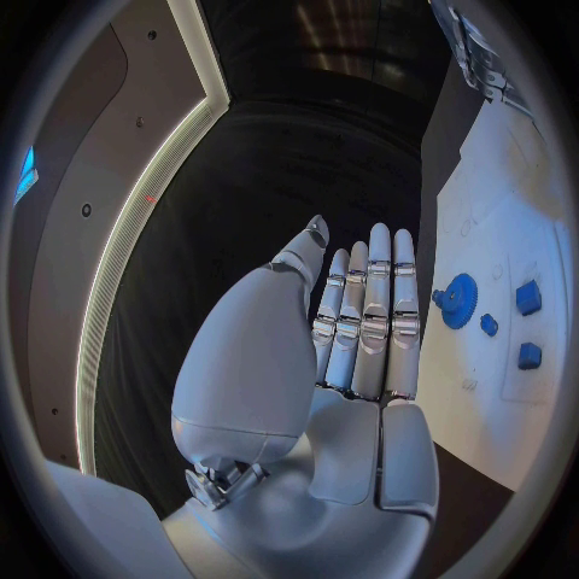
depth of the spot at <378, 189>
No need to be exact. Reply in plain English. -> The spot at <378, 189> appears at a camera distance of 66cm.
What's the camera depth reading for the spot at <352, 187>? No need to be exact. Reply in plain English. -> In this image, the depth of the spot at <352, 187> is roughly 69cm.
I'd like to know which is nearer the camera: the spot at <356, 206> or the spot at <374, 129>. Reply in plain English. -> Comparing the spot at <356, 206> and the spot at <374, 129>, the smaller distance from the camera belongs to the spot at <356, 206>.
